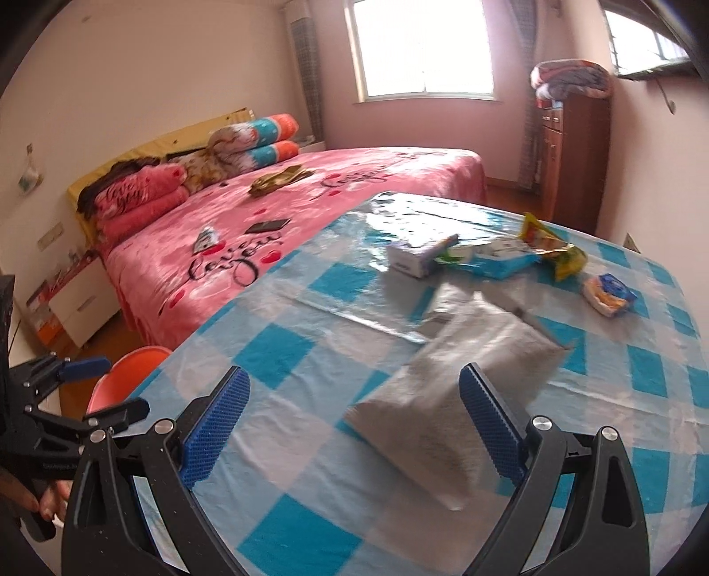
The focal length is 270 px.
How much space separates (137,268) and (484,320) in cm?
107.8

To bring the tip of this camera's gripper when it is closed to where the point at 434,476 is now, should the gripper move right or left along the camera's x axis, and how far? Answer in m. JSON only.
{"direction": "right", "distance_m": 0.041}

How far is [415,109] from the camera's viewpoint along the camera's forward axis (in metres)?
2.222

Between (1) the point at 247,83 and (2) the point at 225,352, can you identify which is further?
(1) the point at 247,83

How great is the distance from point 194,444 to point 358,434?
12.0 centimetres

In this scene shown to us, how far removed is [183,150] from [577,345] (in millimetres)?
2538

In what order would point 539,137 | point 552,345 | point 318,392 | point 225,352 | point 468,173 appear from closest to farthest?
point 552,345 → point 318,392 → point 225,352 → point 468,173 → point 539,137

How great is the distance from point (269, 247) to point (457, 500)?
0.627 m

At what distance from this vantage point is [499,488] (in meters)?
0.115

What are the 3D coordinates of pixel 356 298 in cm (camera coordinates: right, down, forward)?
(-0.1, 0.5, 26.7)

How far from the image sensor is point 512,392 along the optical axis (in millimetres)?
131

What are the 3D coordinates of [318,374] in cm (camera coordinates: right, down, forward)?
(-3.0, 6.2, 20.2)

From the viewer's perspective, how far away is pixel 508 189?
2133mm

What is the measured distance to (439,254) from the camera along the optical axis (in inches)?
10.59

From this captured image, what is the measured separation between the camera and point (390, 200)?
0.460 metres

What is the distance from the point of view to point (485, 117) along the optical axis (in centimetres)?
193.4

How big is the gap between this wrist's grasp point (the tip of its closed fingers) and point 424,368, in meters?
0.052

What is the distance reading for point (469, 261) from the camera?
9.30 inches

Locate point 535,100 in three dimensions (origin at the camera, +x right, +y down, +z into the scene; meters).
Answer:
(1.540, -1.668, 1.525)

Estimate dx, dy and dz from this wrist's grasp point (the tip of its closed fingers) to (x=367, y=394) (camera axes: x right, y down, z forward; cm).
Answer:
(0.6, 3.5, 5.6)

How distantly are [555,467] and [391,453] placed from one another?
11.1 centimetres

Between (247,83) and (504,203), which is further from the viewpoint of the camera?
(247,83)

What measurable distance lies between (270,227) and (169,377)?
0.619 meters

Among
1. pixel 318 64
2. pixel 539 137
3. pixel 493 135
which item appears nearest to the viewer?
pixel 539 137

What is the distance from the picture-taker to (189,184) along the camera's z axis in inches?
61.58

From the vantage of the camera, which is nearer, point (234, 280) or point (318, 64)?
point (234, 280)

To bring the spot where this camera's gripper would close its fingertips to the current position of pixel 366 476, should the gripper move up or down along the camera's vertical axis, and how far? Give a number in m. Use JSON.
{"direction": "down", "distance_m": 0.073}
